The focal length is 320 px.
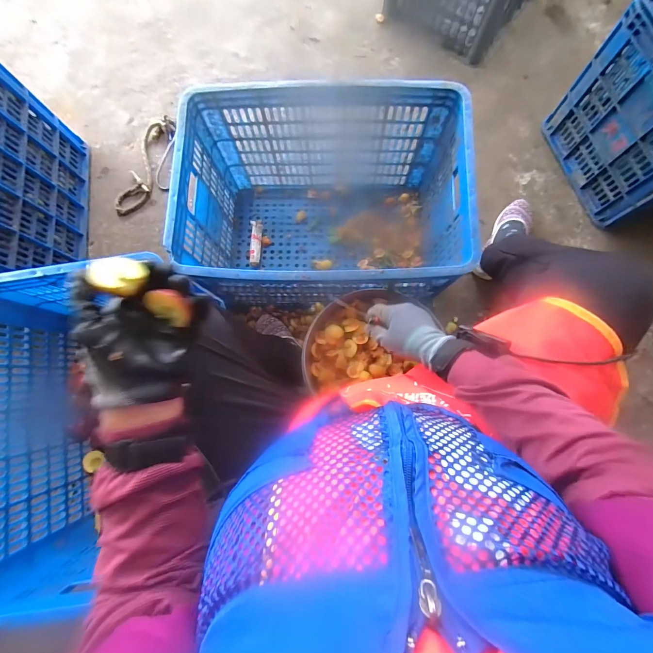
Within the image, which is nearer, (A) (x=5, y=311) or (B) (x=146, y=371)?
(B) (x=146, y=371)

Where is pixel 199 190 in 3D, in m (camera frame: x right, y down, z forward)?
(-0.254, -0.271, 0.640)

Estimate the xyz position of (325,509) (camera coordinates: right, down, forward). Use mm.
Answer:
(-1, 116, 204)

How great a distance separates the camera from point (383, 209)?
0.883 metres

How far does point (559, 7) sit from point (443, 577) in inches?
57.03

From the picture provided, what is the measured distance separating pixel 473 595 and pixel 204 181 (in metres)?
0.750

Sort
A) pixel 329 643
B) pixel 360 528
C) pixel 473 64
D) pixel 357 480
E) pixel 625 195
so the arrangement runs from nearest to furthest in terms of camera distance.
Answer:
pixel 329 643 → pixel 360 528 → pixel 357 480 → pixel 625 195 → pixel 473 64

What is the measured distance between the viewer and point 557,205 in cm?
84.4

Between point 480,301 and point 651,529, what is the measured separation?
0.681 m

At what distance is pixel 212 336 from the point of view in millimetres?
416

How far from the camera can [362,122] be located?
67.6cm

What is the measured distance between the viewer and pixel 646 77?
0.619 meters

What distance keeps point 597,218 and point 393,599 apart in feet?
3.483

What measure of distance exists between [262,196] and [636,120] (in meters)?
0.843

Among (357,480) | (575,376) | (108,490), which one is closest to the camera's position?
(357,480)

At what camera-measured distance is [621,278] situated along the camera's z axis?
42.5cm

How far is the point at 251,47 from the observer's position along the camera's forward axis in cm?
97.4

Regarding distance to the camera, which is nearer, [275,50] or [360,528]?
[360,528]

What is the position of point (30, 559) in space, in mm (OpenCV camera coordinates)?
(-532, 419, 577)

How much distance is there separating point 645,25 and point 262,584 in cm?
102.0

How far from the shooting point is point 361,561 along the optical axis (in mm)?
172

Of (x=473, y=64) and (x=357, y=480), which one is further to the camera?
(x=473, y=64)

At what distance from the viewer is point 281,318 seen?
0.811m
